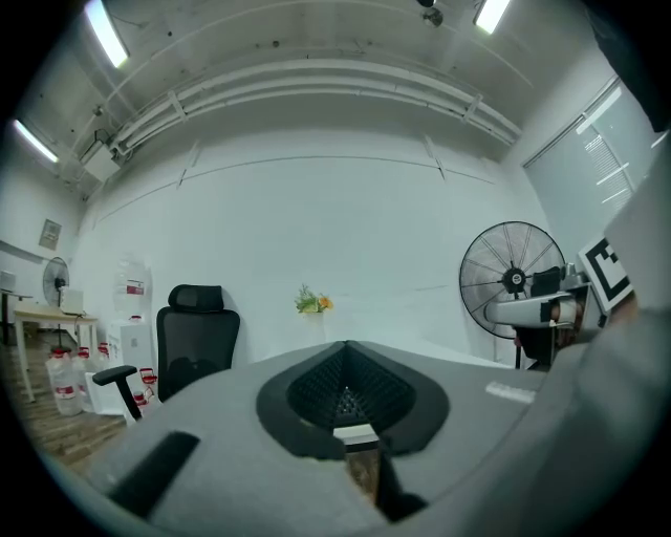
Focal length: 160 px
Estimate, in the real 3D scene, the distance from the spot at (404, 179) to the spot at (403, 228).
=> 45.7 centimetres
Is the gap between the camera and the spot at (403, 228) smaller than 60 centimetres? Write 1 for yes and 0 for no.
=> 0
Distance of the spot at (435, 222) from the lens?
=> 106.5 centimetres
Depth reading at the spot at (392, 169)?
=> 115.2 centimetres
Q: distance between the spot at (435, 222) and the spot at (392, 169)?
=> 56.0 centimetres
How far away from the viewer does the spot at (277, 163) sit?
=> 109.2 centimetres
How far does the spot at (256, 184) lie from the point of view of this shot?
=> 103.5 centimetres
